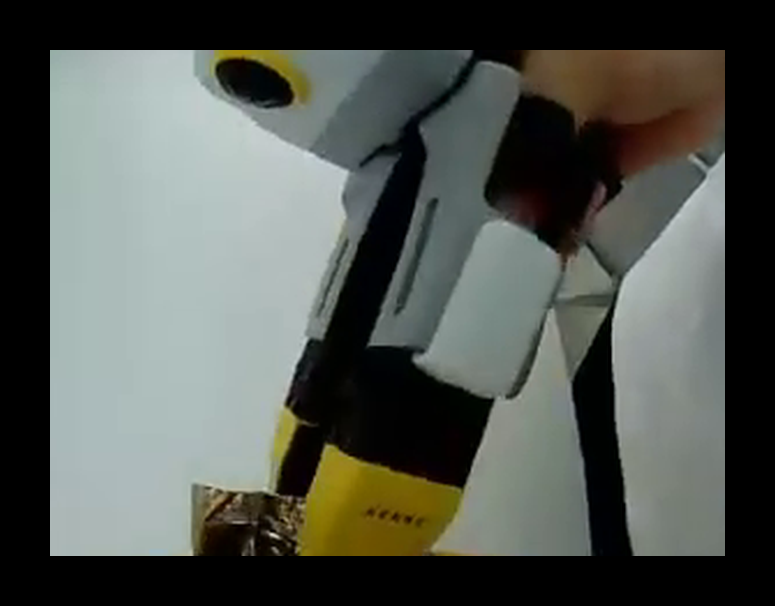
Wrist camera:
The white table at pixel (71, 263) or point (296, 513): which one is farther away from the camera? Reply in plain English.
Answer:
Probably the white table at pixel (71, 263).
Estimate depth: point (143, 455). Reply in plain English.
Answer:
Looks like 22.1 cm.
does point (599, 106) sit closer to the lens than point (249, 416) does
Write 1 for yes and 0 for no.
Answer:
1
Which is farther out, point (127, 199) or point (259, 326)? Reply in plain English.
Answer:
Point (127, 199) sits farther back.
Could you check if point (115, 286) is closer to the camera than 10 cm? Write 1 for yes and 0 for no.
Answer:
0
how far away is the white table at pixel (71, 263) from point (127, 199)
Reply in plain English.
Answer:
About 6.3 cm apart.
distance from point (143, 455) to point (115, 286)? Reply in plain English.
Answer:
Approximately 11.3 cm.
